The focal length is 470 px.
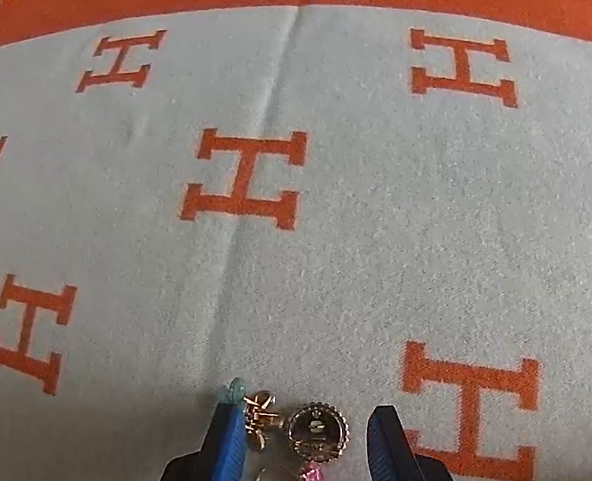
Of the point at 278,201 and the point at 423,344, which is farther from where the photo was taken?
the point at 278,201

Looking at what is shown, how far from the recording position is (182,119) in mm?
203

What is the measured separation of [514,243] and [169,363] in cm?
13.0

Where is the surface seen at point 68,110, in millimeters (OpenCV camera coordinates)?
(-121, -73, 224)

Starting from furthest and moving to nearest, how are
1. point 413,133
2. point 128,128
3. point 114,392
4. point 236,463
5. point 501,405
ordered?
point 128,128, point 413,133, point 114,392, point 501,405, point 236,463

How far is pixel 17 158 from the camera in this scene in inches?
8.55

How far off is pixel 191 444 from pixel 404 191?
4.62 inches

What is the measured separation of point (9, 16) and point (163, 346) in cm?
33.0

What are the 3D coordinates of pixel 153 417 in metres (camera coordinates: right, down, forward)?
(-0.050, 0.060, 0.148)

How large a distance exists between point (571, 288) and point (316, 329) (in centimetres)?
9.2

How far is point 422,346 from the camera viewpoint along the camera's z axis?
0.472 feet

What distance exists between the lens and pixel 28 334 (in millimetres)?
171

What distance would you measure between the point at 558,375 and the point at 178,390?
0.129 meters

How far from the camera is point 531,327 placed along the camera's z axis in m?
0.140

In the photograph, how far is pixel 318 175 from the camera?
0.177 meters

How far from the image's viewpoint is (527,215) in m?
0.157

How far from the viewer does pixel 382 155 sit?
0.579ft

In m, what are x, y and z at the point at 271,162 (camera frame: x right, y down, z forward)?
(-0.010, -0.031, 0.183)

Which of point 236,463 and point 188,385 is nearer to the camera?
point 236,463

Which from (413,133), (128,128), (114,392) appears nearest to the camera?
(114,392)

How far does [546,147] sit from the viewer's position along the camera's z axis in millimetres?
168

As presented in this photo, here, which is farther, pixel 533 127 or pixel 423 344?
pixel 533 127

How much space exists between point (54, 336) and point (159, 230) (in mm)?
61
